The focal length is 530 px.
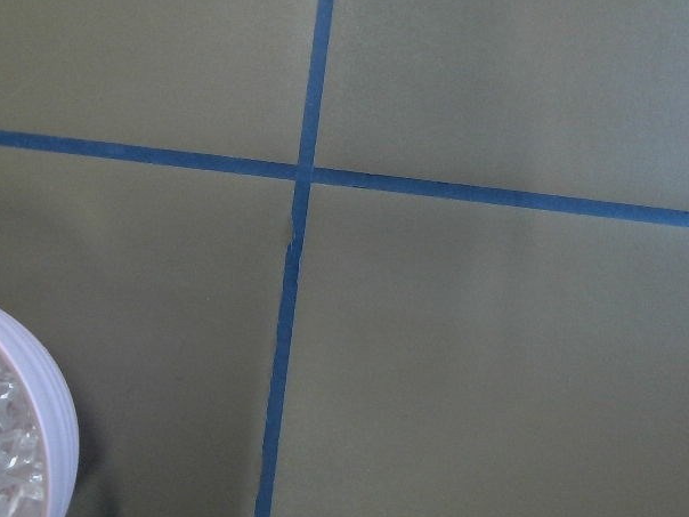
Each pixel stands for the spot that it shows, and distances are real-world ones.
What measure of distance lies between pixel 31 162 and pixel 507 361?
33.0 centimetres

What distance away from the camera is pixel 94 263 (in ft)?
1.104

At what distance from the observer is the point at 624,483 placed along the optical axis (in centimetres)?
33.7

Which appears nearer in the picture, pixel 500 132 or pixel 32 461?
pixel 32 461

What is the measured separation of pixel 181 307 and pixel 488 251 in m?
0.200

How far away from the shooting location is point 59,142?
33.8 cm

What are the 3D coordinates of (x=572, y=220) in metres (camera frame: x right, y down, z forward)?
(0.146, -0.024, 0.340)

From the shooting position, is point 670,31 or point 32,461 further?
point 670,31

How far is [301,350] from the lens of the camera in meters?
0.337

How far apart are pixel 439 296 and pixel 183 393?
0.574ft

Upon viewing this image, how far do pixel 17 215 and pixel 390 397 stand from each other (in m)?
0.266

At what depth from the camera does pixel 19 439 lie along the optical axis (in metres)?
0.277

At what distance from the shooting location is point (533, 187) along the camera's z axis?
340mm

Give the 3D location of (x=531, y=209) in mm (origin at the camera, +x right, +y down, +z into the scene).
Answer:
(120, -32, 340)

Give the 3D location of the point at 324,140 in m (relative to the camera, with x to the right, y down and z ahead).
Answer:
(-0.013, -0.076, 0.340)

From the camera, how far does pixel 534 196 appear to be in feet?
1.115

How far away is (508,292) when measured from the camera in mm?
339

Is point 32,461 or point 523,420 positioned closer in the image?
point 32,461

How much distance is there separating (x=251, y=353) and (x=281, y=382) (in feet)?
0.088

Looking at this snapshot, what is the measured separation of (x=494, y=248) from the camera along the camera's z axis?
339 mm

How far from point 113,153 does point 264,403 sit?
18.7cm
